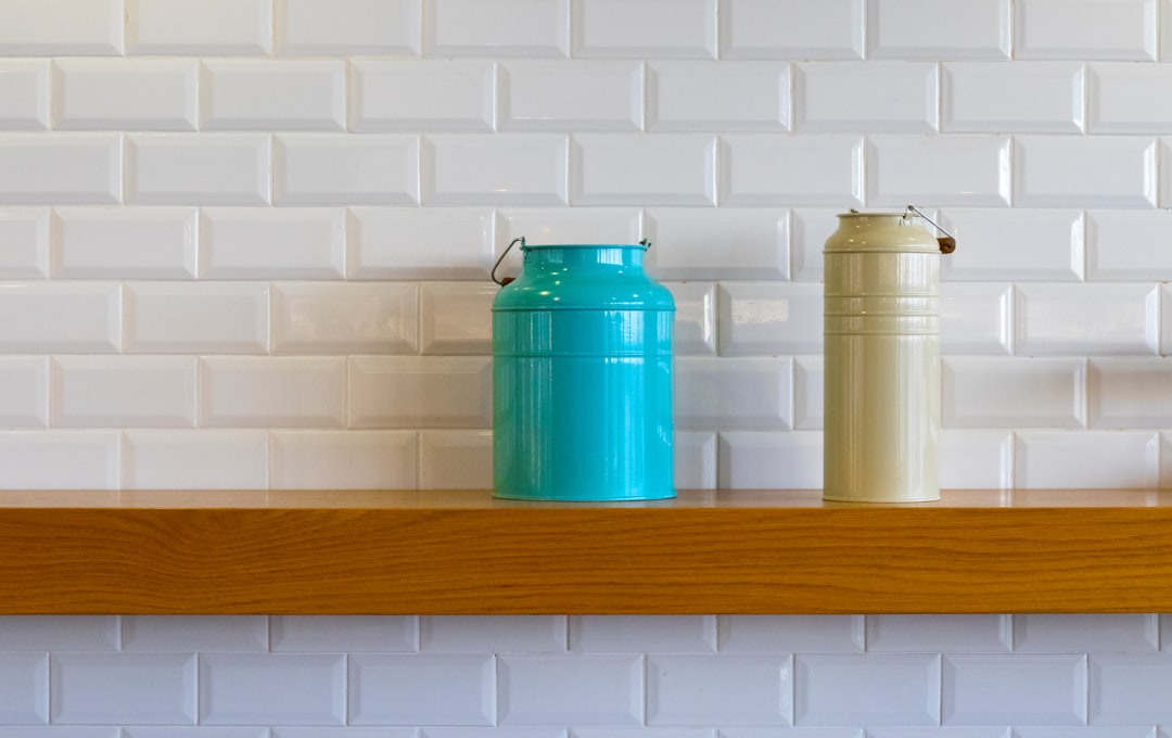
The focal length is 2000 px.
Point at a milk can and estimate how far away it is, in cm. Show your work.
Location: (881, 357)
Opposite edges: (879, 500), (883, 215)
Span in the image = √((883 − 879)² + (500 − 215)²) = 285 px
True span ≈ 27.1 cm
Depth = focal length × true span / span in the image = 2000 × 27.1 / 285 = 190.2 cm
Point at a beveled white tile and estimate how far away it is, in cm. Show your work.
Location: (790, 633)
Opposite edges: (718, 633), (862, 634)
Span in the image = √((862 − 718)² + (634 − 633)²) = 144 px
True span ≈ 15.0 cm
Depth = focal length × true span / span in the image = 2000 × 15.0 / 144 = 208.3 cm
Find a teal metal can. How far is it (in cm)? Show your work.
Location: (582, 378)
Opposite edges: (582, 244), (582, 499)
Span in the image = 499 − 244 = 255 px
True span ≈ 24.3 cm
Depth = focal length × true span / span in the image = 2000 × 24.3 / 255 = 190.6 cm
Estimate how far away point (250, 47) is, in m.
2.09
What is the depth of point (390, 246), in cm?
208.7
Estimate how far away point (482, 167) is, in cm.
208.5
